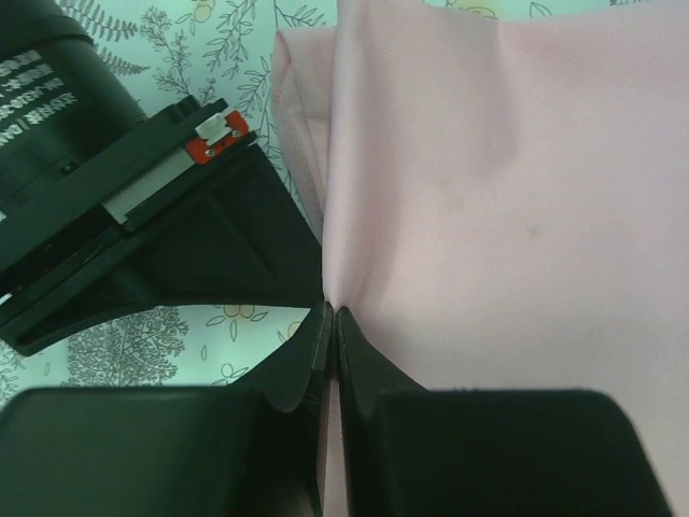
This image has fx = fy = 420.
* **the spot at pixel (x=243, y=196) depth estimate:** 0.15 m
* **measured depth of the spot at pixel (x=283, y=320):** 0.20 m
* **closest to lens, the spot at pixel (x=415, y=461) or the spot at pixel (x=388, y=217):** the spot at pixel (x=415, y=461)
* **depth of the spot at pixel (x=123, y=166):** 0.12 m
